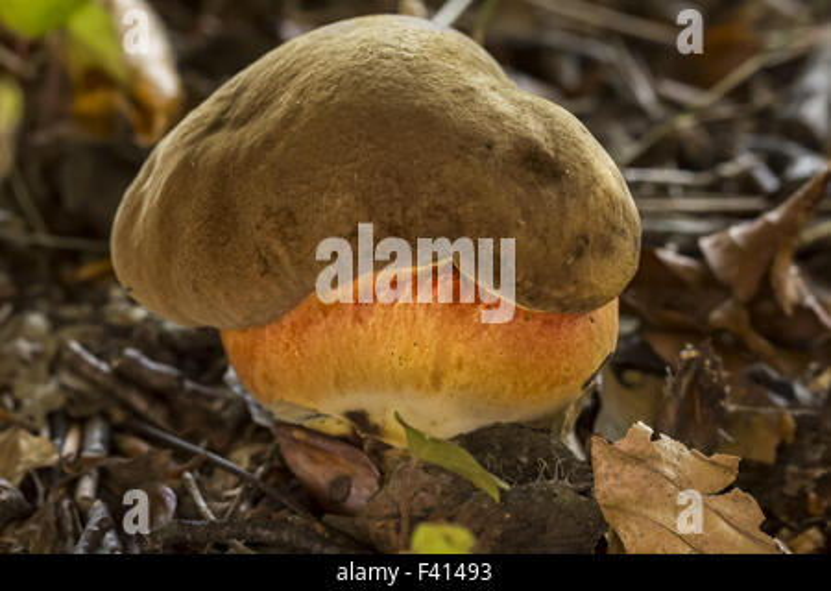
Question: How much distance separates the camera from the dry brown leaf at (658, 490) in centimeters? Number only.
Answer: 28.7

Question: Of the two, the surface at (34, 0) and the bolete mushroom at (405, 181), which is closest to the camera?
Answer: bolete mushroom at (405, 181)

Question: At what distance from the camera does the surface at (307, 170) appear in centimeters? Number only.
Answer: 27.3

Question: How far away from the viewer does the surface at (272, 499) sit in centimeters? Number only.
Answer: 32.8

Question: I need the actual distance from the bolete mushroom at (405, 181) to the dry brown leaf at (658, 490), not the on-screen one. Answer in centimeters. Number only.
Answer: 8.6

Question: Distance of the surface at (532, 357) from camera < 40 cm?
Answer: Yes

